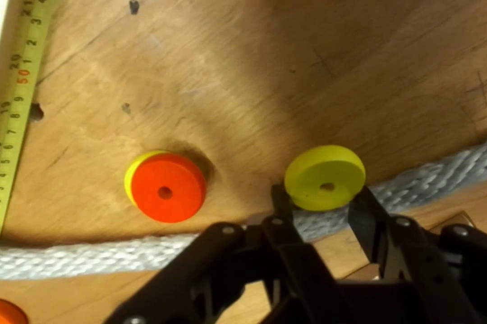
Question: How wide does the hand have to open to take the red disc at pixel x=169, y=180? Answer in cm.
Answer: around 4.2 cm

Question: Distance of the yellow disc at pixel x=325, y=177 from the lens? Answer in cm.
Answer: around 15.1 cm

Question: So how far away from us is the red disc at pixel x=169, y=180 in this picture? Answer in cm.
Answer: around 15.9 cm

